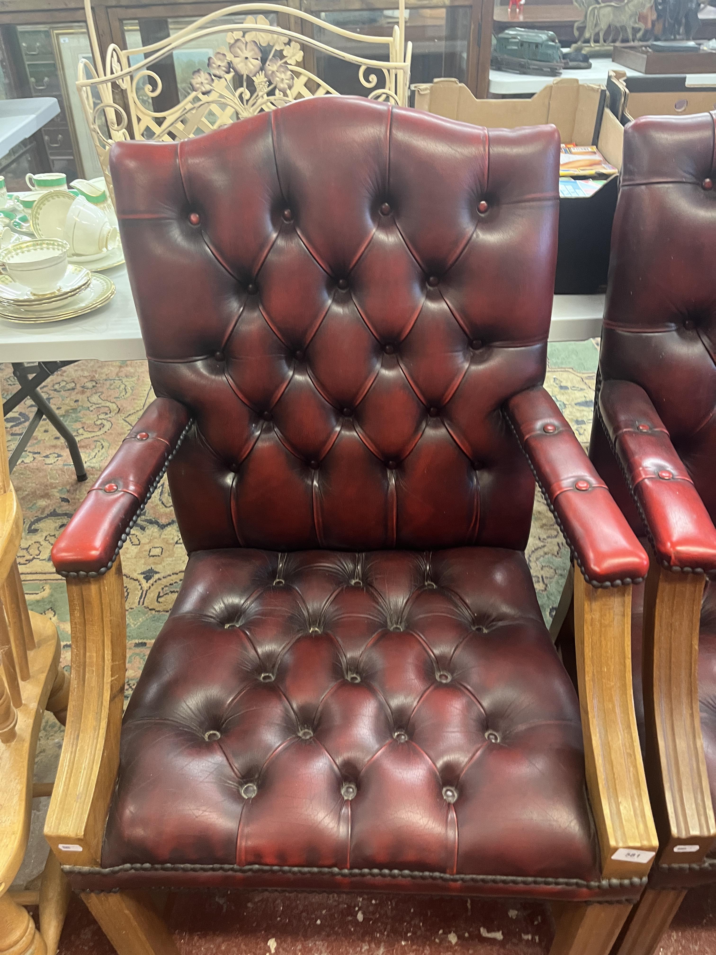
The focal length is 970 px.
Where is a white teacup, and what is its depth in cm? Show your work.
Position in the image: (89, 229)
Edge pixels: (72, 204), (103, 251)
Size in the image = √((103 − 72)² + (251 − 204)²) = 56 px
Real size ≈ 8.4 cm
Depth = focal length × real size ÷ size in the image = 970 × 8.4 ÷ 56 = 145.5 cm
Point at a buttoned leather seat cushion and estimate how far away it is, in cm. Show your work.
Position in the image: (354, 723)
Edge pixels: (125, 715), (579, 727)
Size in the image = √((579 − 125)² + (727 − 715)²) = 454 px
Real size ≈ 49.9 cm
Depth = focal length × real size ÷ size in the image = 970 × 49.9 ÷ 454 = 106.6 cm
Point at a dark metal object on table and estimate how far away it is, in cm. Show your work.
Position in the image: (527, 51)
Edge pixels: (493, 48), (561, 55)
Size in the image = √((561 − 493)² + (55 − 48)²) = 68 px
Real size ≈ 17.7 cm
Depth = focal length × real size ÷ size in the image = 970 × 17.7 ÷ 68 = 252.5 cm
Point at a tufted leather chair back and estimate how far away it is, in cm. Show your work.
Position in the image: (345, 322)
Edge pixels: (306, 100), (387, 547)
Size in the image = √((387 − 306)² + (547 − 100)²) = 454 px
Real size ≈ 54.4 cm
Depth = focal length × real size ÷ size in the image = 970 × 54.4 ÷ 454 = 116.2 cm
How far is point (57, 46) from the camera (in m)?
2.516
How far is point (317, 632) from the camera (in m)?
1.163
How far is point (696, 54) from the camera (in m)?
2.473
